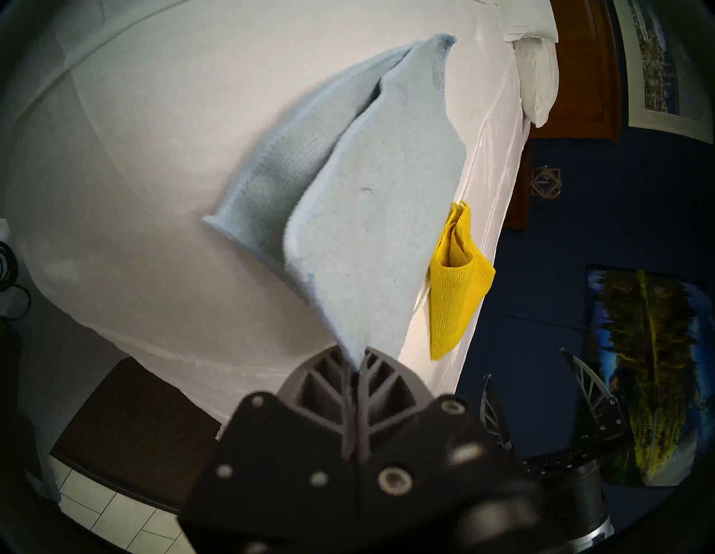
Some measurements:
In camera coordinates, the spot at column 190, row 188 has a depth of 106 millimeters.
Along the camera's viewing axis, the spot at column 210, row 281 is 138 millimeters out.
The camera is separated from the spot at column 117, row 182 by 99 millimeters.
The distance from the camera to the spot at column 395, row 100 is 149 millimeters.
The camera depth at the spot at column 141, row 169 is 96 millimeters.
The camera sees the spot at column 150, row 278 at a depth of 146 millimeters.
